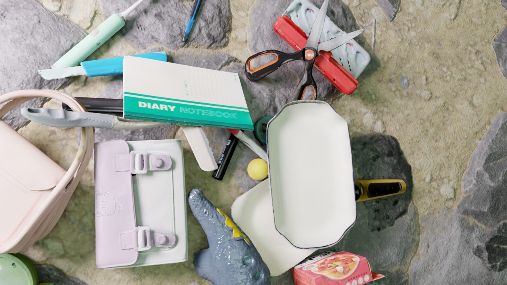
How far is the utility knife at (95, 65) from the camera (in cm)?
62.2
